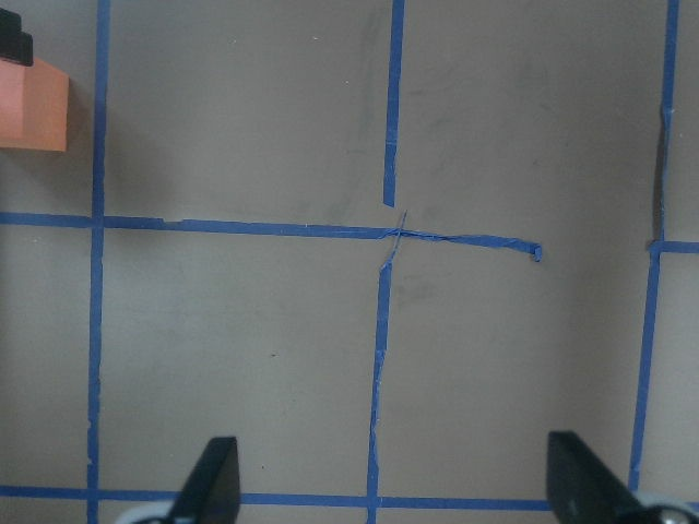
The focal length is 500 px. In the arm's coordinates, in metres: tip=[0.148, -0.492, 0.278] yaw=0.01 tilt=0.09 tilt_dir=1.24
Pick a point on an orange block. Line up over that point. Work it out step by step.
Orange block: at (33, 92)
Spot straight below the gripper: (357, 324)
Gap right in the image ≈ -0.241 m
Gap up in the image ≈ 0.185 m
Image right, in the arm's axes = (cos(yaw), sin(yaw)) = (cos(0.01), sin(0.01)) = (1.000, 0.010)
Image up, in the arm's axes = (-sin(yaw), cos(yaw)) = (-0.010, 1.000)
Move = gap right × image right + gap up × image up = -0.241 × (1.000, 0.010) + 0.185 × (-0.010, 1.000) = (-0.243, 0.183) m
Target = tip + move = (0.148, -0.492) + (-0.243, 0.183) = (-0.095, -0.309) m
Length of the move = √((-0.243)² + 0.183²) = 0.304 m
Lined up before moving (within 0.02 m)? 0.304 ≥ 0.02, so no
